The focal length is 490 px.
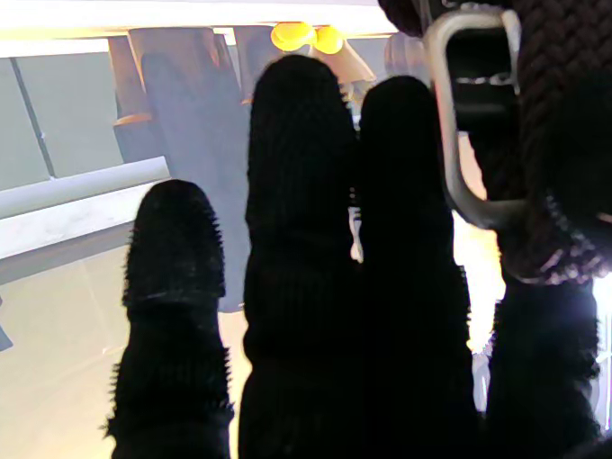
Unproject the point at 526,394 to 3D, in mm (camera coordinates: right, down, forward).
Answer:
(46, 34, 96)

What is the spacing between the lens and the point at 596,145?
6.3 cm

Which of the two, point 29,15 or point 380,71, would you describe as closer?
point 29,15

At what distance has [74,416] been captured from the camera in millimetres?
404

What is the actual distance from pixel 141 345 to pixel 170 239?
0.02 m

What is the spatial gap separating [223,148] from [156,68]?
85 millimetres

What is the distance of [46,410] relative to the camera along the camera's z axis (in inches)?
15.51

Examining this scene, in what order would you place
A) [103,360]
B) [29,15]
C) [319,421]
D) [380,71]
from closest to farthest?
[319,421], [29,15], [103,360], [380,71]

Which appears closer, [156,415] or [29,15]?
[156,415]

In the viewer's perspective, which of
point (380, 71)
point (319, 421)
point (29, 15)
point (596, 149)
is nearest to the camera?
point (596, 149)

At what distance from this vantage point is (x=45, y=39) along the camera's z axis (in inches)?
15.15

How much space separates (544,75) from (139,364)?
0.10m

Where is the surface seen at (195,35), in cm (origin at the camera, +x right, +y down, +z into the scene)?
(-9.4, -17.1, 45.2)

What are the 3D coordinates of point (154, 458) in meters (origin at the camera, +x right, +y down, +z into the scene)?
(-0.027, 0.042, 0.097)

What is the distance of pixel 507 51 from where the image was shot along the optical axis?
0.307 ft

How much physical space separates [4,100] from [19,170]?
0.158 feet

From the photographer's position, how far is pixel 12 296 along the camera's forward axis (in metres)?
0.38

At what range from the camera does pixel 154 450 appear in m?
0.10

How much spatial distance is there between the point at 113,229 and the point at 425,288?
36.3 cm

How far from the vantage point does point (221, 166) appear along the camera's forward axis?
1.543ft

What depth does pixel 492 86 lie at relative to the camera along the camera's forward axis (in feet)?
0.30

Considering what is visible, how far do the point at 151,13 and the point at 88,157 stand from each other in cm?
13.1
